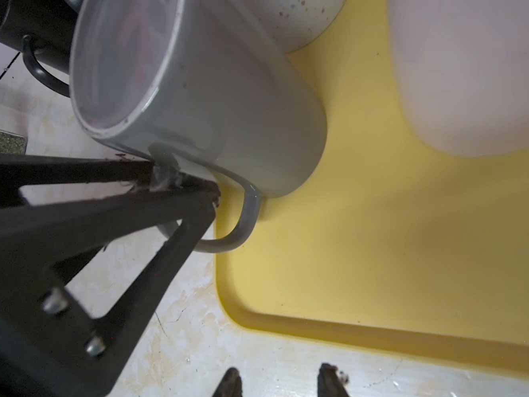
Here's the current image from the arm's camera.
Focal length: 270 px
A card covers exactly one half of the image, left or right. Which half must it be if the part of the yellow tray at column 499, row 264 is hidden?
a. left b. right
b
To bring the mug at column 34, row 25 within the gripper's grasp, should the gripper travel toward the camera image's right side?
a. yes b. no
b
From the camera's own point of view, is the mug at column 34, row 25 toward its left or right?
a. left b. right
a
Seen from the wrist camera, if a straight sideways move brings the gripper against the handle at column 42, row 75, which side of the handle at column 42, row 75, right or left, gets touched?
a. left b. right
b
